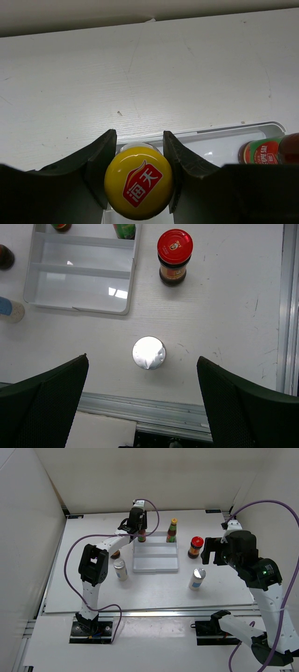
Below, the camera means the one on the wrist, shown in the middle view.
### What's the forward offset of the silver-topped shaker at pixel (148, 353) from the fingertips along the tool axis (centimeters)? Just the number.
9.4

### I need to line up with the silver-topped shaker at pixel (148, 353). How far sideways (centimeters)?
right by 0.4

